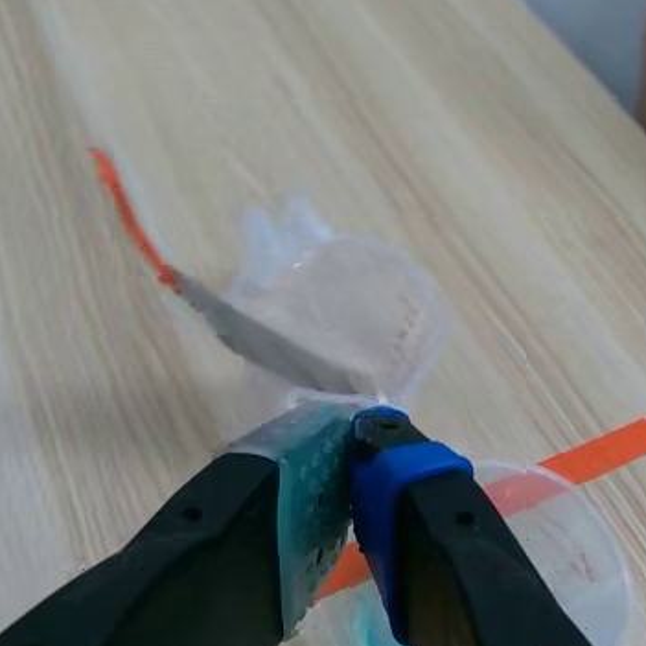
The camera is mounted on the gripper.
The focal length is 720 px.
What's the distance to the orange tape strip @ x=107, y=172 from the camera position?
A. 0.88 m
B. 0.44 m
B

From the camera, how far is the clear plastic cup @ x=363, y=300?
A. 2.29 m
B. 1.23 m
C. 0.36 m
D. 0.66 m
C

